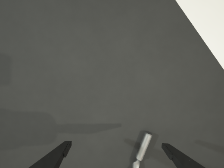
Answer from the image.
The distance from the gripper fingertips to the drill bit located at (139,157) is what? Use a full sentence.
The distance separating the drill bit located at (139,157) from the fingertips is 7.0 centimeters.
